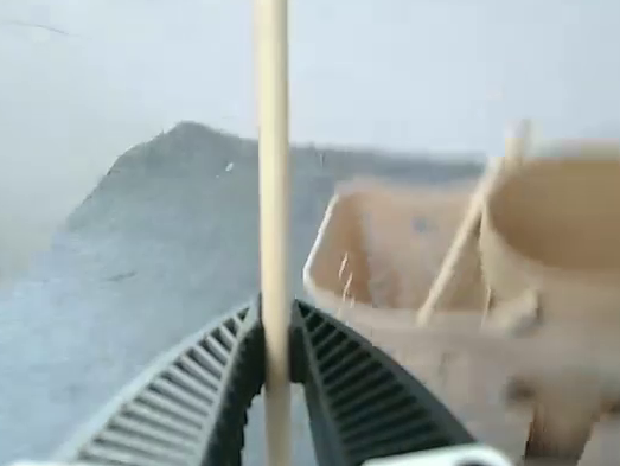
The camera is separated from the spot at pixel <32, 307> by 441 mm.
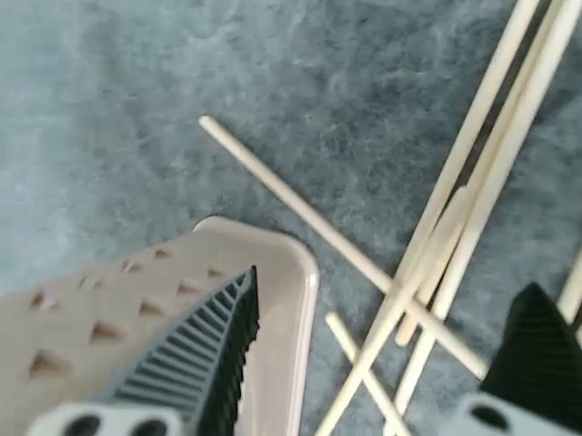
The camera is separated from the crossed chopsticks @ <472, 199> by 153 mm.
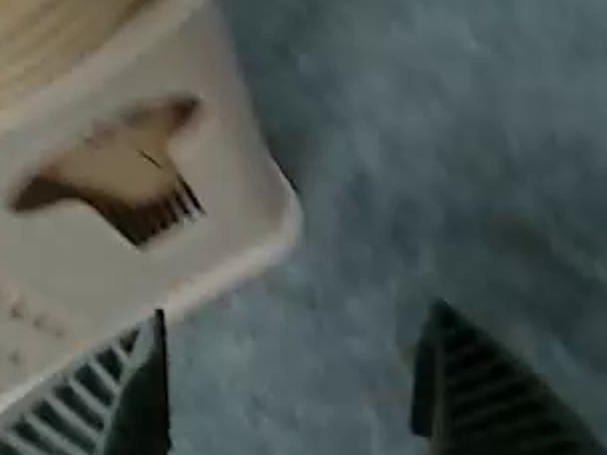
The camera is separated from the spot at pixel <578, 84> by 323 mm.
